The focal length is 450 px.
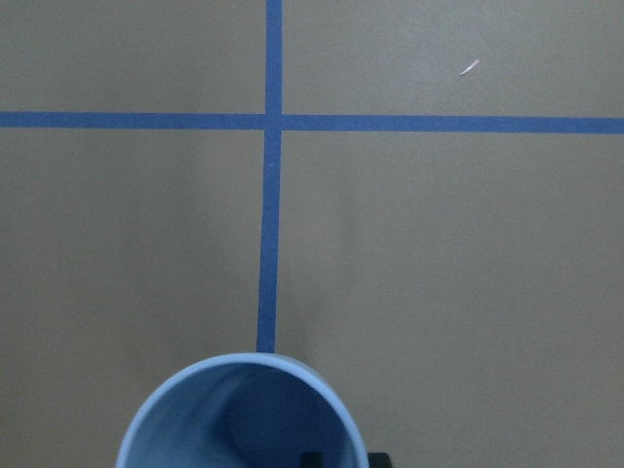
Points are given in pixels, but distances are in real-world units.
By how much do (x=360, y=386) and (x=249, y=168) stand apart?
0.139 m

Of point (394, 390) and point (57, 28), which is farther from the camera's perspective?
point (57, 28)

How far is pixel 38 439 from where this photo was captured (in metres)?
0.242

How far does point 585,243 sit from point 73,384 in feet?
0.976

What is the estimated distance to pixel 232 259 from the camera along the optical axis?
259 mm

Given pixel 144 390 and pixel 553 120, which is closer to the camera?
pixel 144 390

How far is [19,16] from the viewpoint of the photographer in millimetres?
284

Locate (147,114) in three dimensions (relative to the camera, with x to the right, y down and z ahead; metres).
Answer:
(-0.099, -0.074, 0.273)

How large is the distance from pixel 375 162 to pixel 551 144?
4.14 inches

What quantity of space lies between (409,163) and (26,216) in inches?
8.87

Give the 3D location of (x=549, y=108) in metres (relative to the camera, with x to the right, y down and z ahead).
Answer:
(0.143, -0.077, 0.273)

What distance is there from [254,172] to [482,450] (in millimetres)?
198

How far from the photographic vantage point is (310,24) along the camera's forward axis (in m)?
0.282

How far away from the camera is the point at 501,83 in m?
0.276

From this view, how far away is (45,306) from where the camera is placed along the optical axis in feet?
0.835

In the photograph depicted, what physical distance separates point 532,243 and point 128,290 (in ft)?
0.760

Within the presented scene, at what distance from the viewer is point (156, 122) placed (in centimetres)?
27.3

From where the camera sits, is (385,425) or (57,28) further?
(57,28)

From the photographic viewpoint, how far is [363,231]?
0.261 metres

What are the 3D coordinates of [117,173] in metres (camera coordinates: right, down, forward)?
(-0.115, -0.038, 0.267)

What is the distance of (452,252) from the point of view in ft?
0.850
